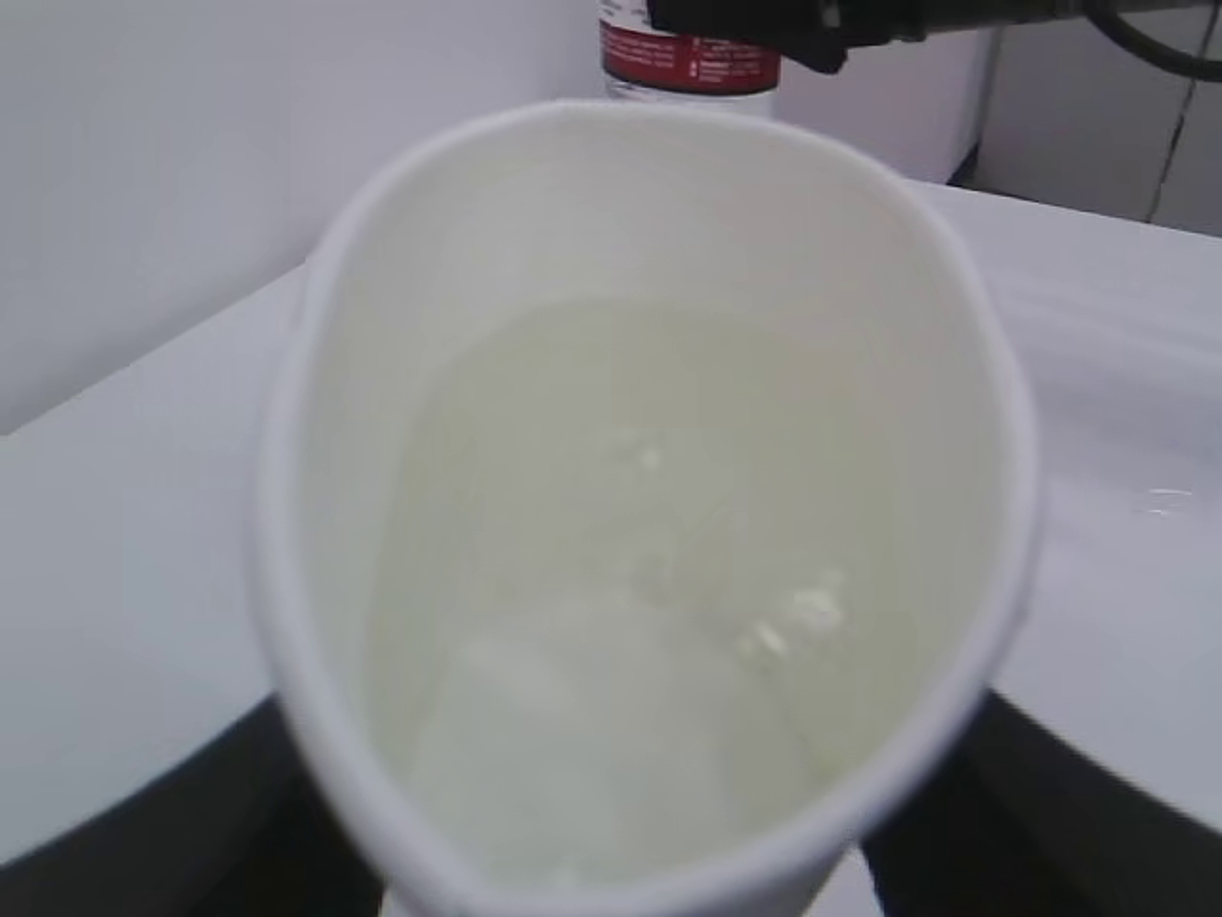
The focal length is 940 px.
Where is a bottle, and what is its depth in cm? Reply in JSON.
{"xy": [652, 65], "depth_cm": 34.6}
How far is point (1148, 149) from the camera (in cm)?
196.5
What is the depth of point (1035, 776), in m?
0.076
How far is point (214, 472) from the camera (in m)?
0.403
